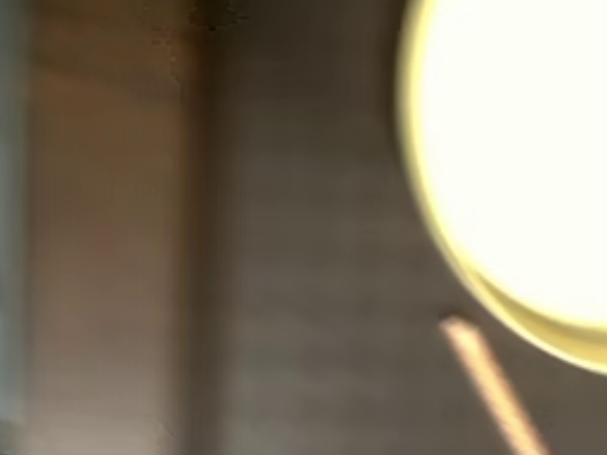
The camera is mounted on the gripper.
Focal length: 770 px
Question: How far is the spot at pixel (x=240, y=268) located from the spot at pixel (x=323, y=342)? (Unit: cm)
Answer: Approx. 3.8 centimeters.

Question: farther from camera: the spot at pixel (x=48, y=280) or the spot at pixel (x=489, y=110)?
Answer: The spot at pixel (x=489, y=110).

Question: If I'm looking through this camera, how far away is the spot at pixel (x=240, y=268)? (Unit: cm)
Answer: Approx. 25.2 centimeters.

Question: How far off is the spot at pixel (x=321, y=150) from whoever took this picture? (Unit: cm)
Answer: Approx. 26.0 centimeters.

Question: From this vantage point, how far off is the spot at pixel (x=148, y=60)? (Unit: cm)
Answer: Approx. 24.3 centimeters.

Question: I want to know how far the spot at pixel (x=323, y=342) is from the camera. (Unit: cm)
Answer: Approx. 26.0 centimeters.

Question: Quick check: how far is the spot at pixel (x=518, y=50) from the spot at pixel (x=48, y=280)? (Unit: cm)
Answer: Approx. 17.8 centimeters.

